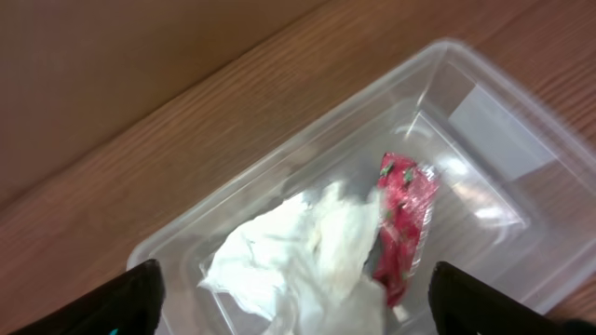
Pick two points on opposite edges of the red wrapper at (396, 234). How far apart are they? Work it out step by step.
Actual size ≈ 12.3 cm
Edges: (385, 286), (412, 160)
Size in pixels = √((412 - 385)² + (286 - 160)²) = 129 px
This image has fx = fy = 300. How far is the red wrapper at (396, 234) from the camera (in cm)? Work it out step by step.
Distance = focal length · actual size / size in pixels = 300 · 12.3 / 129 = 28.6 cm
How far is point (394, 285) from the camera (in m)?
0.283
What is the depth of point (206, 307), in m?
0.299
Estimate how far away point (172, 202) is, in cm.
34.6
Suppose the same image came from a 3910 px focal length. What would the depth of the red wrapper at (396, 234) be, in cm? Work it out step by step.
Distance = focal length · actual size / size in pixels = 3910 · 12.3 / 129 = 372.8 cm
